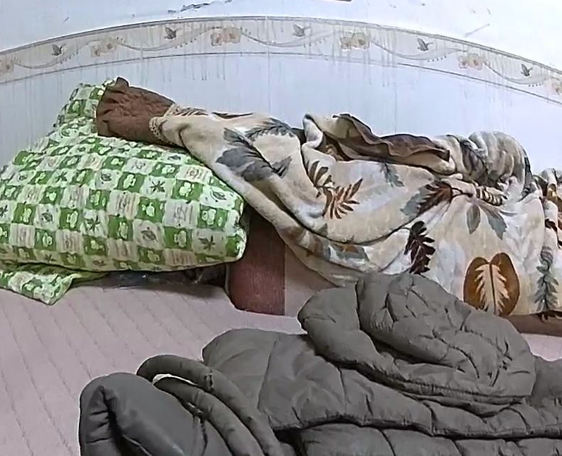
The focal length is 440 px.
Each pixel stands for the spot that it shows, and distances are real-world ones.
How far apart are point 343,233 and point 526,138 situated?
0.682 meters

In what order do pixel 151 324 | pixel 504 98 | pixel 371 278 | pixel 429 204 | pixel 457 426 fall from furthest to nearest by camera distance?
pixel 504 98
pixel 429 204
pixel 151 324
pixel 371 278
pixel 457 426

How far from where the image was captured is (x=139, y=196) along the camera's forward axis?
0.658 meters

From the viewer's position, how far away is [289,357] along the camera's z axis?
418 mm

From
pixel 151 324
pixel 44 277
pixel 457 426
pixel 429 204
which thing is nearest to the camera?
pixel 457 426

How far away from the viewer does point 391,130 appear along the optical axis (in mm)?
1017

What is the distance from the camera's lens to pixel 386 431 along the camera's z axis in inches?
13.11

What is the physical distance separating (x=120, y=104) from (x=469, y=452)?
2.720ft

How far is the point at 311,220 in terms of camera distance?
70.7 centimetres

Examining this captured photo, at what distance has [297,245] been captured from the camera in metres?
0.711

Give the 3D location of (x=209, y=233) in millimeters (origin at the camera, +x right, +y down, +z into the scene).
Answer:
(-106, 8, 651)

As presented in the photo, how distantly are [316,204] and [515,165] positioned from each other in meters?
0.526

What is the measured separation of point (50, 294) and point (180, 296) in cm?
22.5

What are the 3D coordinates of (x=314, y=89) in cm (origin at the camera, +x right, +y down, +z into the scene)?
(8.8, -33.2, 99.9)

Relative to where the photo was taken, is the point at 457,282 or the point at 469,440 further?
the point at 457,282

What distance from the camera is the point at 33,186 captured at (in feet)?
2.246

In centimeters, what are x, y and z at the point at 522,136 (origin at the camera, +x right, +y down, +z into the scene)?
(64.2, -27.5, 101.5)

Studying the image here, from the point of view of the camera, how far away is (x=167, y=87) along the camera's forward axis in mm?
989

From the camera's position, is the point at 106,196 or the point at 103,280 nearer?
the point at 106,196

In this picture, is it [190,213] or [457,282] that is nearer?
[190,213]

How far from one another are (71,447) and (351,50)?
984mm

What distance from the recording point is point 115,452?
7.4cm

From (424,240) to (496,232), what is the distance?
156 mm
